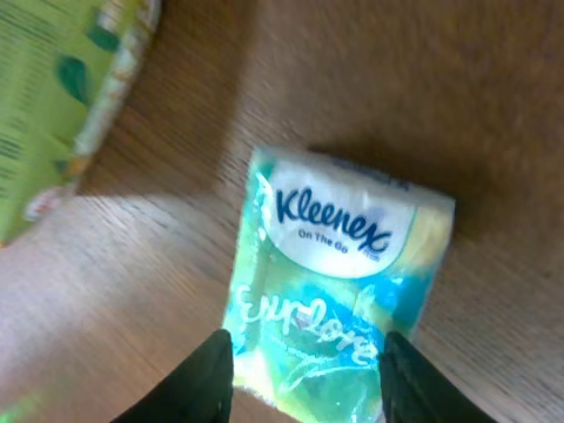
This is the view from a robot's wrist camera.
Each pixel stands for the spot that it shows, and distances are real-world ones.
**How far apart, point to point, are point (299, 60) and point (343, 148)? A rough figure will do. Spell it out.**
Three centimetres.

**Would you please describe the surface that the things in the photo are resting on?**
They are resting on a brown surface that looks like wood.

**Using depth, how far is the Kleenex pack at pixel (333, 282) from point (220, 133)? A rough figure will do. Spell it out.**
Seven centimetres.

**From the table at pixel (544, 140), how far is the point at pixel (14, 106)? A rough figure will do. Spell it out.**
Fourteen centimetres.

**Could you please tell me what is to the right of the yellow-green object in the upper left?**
A small Kleenex tissue pack is to the right of the yellow-green object.

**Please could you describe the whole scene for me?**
A blue-green and white Kleenex On The Go pack lies on a brown, wood-like surface, with the dark tips of a gripper at the bottom edge of the view. Part of a yellow-green object with darker green, leaf-like marks is visible in the upper left corner.

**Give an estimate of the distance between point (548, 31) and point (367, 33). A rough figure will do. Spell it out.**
Five centimetres.

